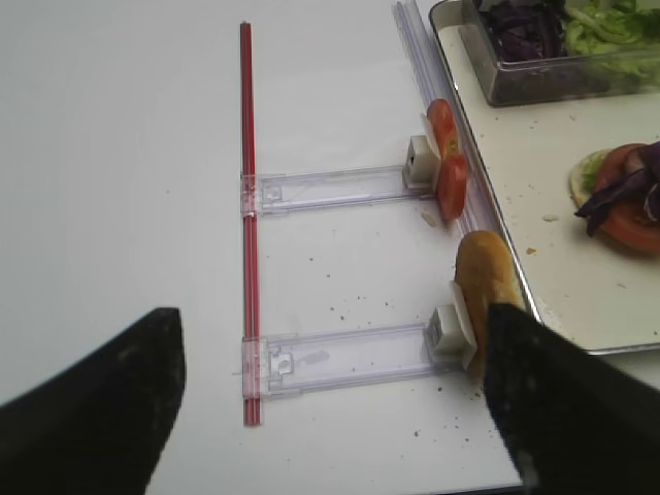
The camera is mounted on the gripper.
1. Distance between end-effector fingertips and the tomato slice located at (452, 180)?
0.250 m.
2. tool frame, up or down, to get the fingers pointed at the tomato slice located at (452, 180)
Down.
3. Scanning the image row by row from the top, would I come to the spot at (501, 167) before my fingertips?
Yes.
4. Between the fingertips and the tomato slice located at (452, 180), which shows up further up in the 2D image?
The tomato slice located at (452, 180).
